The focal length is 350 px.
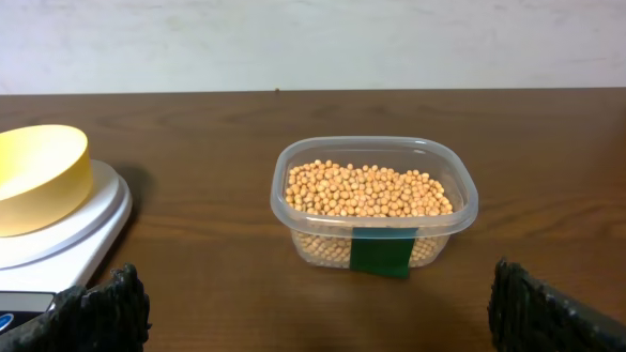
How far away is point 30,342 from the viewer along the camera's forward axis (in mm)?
60

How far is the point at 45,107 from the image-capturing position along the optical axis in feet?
1.941

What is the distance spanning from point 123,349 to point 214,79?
1.854 feet

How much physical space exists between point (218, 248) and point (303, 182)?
10.2 centimetres

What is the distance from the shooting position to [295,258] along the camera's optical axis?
0.311 m

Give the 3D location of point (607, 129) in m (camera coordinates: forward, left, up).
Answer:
(0.470, -0.400, 0.063)

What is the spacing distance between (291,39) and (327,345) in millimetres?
461

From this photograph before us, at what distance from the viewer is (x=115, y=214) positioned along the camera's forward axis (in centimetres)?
32.4

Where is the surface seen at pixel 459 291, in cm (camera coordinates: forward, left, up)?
(27.7, -11.8, -9.3)

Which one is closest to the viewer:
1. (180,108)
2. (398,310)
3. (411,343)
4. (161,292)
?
(411,343)

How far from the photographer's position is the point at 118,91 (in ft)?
1.990

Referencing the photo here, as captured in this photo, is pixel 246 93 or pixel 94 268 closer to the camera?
pixel 94 268

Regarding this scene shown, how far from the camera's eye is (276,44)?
559mm

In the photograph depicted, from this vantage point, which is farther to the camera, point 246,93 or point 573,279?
point 246,93

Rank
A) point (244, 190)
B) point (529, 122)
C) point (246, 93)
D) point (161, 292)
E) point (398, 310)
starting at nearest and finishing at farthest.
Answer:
point (398, 310) < point (161, 292) < point (244, 190) < point (529, 122) < point (246, 93)

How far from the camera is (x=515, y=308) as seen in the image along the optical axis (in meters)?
0.086

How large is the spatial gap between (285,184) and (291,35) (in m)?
0.348

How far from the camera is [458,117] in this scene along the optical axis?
1.681 feet

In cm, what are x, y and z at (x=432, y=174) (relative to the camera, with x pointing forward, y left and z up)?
(32.3, -11.1, 0.1)

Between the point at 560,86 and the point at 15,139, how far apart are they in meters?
0.768

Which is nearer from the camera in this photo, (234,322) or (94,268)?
(234,322)

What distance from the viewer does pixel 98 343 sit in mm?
73

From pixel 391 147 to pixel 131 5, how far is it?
0.462 metres
